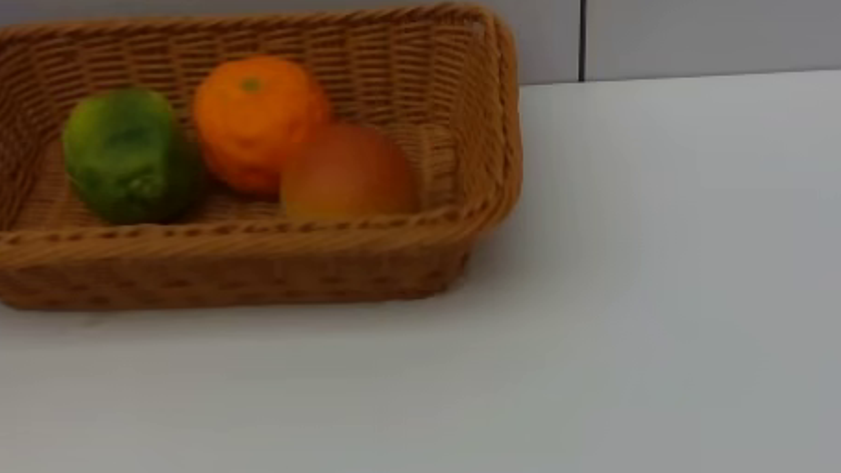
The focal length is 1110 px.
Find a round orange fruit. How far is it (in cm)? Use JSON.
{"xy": [261, 106], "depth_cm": 55.5}
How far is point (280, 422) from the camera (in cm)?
49.7
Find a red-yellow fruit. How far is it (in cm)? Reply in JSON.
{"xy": [346, 174], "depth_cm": 51.9}
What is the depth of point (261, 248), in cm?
48.6
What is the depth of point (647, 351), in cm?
51.1
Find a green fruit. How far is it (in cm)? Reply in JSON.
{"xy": [134, 165], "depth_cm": 54.0}
